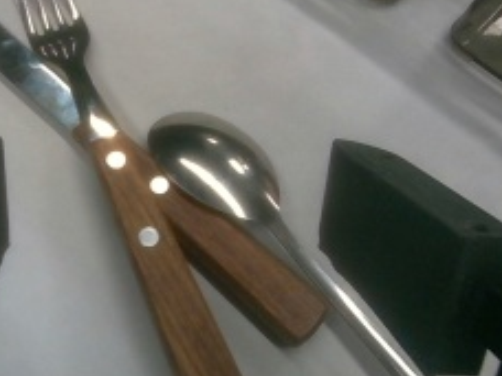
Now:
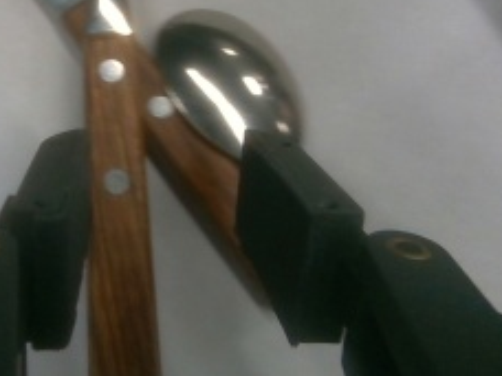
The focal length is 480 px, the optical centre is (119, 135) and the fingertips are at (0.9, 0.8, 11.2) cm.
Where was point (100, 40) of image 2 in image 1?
[100, 142]
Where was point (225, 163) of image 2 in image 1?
[225, 224]
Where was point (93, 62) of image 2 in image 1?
[101, 158]
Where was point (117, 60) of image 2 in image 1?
[118, 151]
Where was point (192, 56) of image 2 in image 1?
[181, 148]
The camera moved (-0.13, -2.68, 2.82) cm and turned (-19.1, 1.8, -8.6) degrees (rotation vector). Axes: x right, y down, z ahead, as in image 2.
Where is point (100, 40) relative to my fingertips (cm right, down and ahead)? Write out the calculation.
Same point in image 1: (100, 142)
Lens distortion: small
Corrected for the turn = (100, 142) rotated by (19.1, -1.8, 8.6) degrees = (95, -27)
Shift in y = -27 - 40 = -67 px
Pixels from centre = -27 - 135 = -162 px
Depth = (focal length × move down - pixels from centre × move ahead) / shift = (480 × (-2.68) - (-162) × 2.82) / (-67) = (-1286.4 - (-456.84)) / (-67) = -829.56 / (-67) = 12.4 cm
Right of the camera = (x - centre x) × depth / focal length = (100 - 119) × 12.4 / 480 = -0.5 cm
Down from the camera = (y - centre y) × depth / focal length = (40 - 135) × 12.4 / 480 = -2.5 cm
From the fingertips = (right, down, depth) - fingertips = (-0.5, -2.5, 12.4) - (0.9, 0.8, 11.2) = (-1.4, -3.3, 1.2) cm
Between the fingers? no
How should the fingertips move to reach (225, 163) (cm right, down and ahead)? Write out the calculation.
Same point in image 1: (225, 224)
Lens distortion: small
Corrected for the turn = (225, 224) rotated by (19.1, -1.8, 8.6) degrees = (206, 77)
Shift in y = 77 - 163 = -86 px
Pixels from centre = 77 - 135 = -58 px
Depth = (focal length × move down - pixels from centre × move ahead) / shift = (480 × (-2.68) - (-58) × 2.82) / (-86) = (-1286.4 - (-163.56)) / (-86) = -1122.84 / (-86) = 13.1 cm
Right of the camera = (x - centre x) × depth / focal length = (225 - 119) × 13.1 / 480 = 2.9 cm
Down from the camera = (y - centre y) × depth / focal length = (163 - 135) × 13.1 / 480 = 0.8 cm
From the fingertips = (right, down, depth) - fingertips = (2.9, 0.8, 13.1) - (0.9, 0.8, 11.2) = (2.0, 0.0, 1.9) cm
Between the fingers? no
